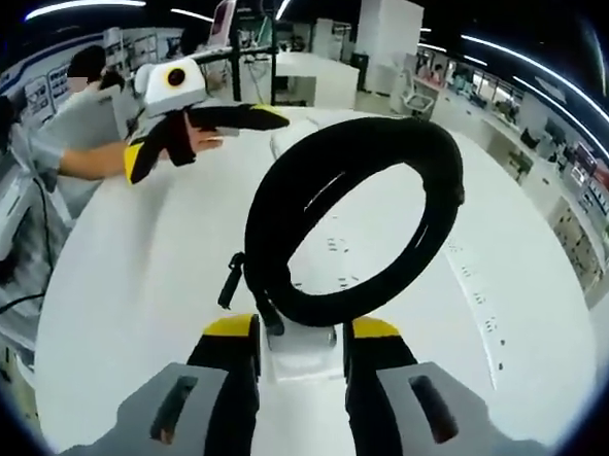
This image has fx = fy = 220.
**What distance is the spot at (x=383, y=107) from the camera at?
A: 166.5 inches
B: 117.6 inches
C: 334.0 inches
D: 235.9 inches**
B

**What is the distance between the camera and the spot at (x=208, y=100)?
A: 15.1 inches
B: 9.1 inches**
B

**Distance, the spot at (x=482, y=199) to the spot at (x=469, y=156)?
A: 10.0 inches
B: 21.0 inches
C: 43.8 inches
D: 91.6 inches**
A

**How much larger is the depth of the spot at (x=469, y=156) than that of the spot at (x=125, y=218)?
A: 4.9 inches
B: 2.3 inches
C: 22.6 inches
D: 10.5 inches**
D

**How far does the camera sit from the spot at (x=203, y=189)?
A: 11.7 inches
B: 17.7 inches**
A

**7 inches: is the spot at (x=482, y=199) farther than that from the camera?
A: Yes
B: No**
A

